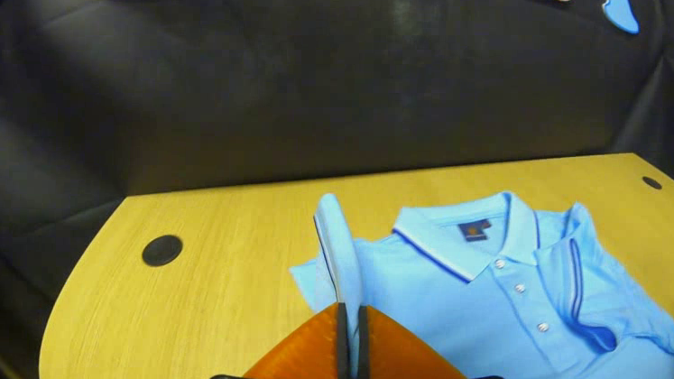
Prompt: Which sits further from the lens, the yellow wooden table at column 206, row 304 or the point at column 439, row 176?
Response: The point at column 439, row 176

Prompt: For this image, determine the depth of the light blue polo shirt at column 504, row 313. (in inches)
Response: 6.9 inches

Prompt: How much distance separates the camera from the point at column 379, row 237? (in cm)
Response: 28.3 centimeters

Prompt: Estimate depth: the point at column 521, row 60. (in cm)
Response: 29.5 centimeters

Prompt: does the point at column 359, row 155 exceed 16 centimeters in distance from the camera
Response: Yes

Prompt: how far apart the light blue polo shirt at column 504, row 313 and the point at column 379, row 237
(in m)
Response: 0.147 meters

